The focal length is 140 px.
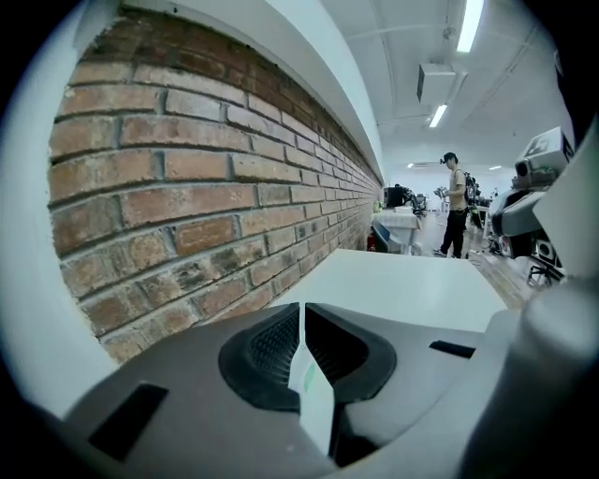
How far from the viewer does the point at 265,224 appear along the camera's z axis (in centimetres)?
32.8

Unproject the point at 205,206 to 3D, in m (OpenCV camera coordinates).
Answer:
(-0.158, -0.056, 0.212)

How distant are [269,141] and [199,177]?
20.6cm

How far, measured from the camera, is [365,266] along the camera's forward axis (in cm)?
50.2

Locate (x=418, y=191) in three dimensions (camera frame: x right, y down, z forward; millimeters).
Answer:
(3832, -1537, 3624)

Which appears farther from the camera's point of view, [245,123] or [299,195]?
[299,195]

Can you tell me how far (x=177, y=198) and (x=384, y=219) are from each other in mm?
2073

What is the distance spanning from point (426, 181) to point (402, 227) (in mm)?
3534

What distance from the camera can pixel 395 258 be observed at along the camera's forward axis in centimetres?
51.9

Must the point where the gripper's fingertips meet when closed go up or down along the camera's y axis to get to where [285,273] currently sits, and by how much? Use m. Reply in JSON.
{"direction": "down", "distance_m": 0.045}

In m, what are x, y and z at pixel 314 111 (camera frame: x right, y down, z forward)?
(0.069, -0.554, 0.492)

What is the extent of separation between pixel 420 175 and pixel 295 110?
505.3 cm

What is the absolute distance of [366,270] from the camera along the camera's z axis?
46.7 cm

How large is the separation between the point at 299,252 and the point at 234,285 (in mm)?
235

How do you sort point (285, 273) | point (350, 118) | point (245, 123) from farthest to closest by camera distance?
point (350, 118)
point (285, 273)
point (245, 123)

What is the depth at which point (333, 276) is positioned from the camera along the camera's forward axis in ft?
1.52

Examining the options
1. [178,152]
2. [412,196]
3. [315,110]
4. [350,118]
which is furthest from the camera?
[412,196]

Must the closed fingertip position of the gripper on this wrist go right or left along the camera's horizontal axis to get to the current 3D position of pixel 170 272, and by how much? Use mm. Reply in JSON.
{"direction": "left", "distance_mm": 202}

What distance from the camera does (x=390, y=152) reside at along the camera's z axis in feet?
11.28

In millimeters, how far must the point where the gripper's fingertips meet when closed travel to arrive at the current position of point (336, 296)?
289

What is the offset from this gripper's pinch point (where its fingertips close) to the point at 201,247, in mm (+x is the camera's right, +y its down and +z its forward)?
(-171, -40, 101)

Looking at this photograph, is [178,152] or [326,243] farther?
[326,243]

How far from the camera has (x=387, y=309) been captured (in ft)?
0.93

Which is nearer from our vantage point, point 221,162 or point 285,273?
point 221,162

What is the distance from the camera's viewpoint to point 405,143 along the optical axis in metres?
3.05

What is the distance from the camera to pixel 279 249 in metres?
0.37

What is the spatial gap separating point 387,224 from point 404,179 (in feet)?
11.22
